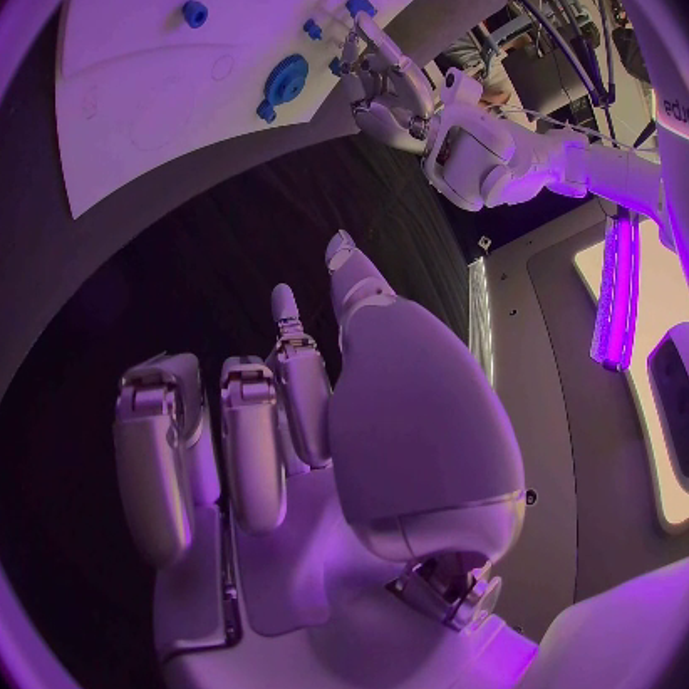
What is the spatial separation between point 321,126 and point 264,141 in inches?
7.64

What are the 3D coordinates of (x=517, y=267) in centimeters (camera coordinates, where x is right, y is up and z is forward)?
(202.5, 70.8, 213.1)

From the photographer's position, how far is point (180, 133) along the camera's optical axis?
145 millimetres

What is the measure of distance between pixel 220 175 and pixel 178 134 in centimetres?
14.0

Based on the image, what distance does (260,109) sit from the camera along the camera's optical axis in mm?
210

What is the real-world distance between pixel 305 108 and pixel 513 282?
2623 millimetres

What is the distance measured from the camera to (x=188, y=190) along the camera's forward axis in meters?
0.236

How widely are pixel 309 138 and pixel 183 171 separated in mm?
332

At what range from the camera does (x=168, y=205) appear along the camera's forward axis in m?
0.220

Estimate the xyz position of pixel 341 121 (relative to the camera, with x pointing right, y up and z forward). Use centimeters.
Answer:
(-0.9, 46.4, 47.7)

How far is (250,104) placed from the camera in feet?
0.636

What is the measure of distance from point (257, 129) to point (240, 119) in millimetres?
50

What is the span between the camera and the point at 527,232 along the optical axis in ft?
7.673

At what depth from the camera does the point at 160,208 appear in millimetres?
209

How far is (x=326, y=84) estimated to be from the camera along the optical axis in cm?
26.7

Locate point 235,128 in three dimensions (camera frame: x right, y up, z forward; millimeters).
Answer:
(-135, 212, 209)

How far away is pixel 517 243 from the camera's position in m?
2.350
